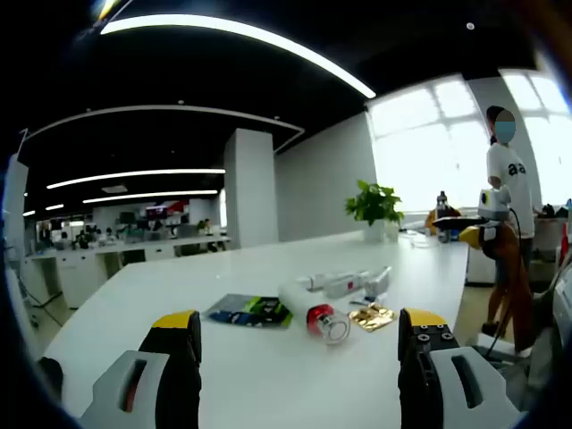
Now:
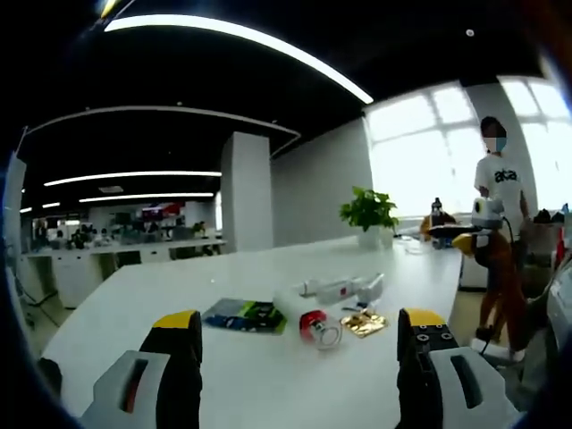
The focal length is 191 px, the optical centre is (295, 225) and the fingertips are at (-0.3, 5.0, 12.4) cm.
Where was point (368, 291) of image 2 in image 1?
[375, 285]
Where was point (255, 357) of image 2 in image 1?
[260, 353]
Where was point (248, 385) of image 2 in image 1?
[254, 382]
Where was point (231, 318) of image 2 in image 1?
[236, 314]
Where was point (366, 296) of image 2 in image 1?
[374, 289]
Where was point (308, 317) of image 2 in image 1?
[315, 312]
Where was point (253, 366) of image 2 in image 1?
[259, 363]
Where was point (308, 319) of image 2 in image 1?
[315, 313]
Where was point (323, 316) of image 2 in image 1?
[331, 310]
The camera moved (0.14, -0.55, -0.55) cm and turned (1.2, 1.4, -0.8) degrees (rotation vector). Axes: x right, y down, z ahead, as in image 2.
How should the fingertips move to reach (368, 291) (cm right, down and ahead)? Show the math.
Match in image 1: (375, 285)
Lens distortion: small
With the camera's turn undone = (375, 285) rotated by (-1.2, -1.4, 0.8) degrees = (369, 290)
Disparity in x = 369 - 368 = 1 px, too small to triangulate
Depth ≈ 33.7 cm
Right of the camera ≈ 14.2 cm
Down from the camera ≈ 12.9 cm
Offset = (right, down, depth) - fingertips = (14.2, 12.9, 33.7) - (-0.3, 5.0, 12.4) = (14.5, 7.9, 21.3) cm
Between the fingers? no
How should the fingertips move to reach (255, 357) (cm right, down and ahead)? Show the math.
Match in image 1: (260, 353)
Lens distortion: too large to triangulate
Depth ≈ 19.2 cm
Right of the camera ≈ -5.1 cm
Down from the camera ≈ 16.5 cm
Offset = (right, down, depth) - fingertips = (-5.1, 16.5, 19.2) - (-0.3, 5.0, 12.4) = (-4.8, 11.5, 6.8) cm
Between the fingers? no
